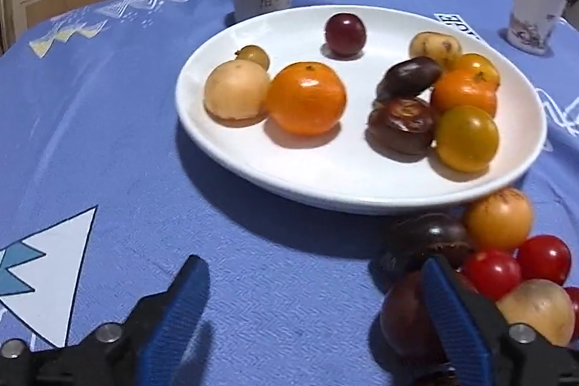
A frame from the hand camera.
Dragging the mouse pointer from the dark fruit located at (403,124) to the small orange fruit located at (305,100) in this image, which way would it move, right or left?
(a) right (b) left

(b)

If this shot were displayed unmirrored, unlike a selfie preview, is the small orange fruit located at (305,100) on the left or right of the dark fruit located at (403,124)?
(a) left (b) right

(a)

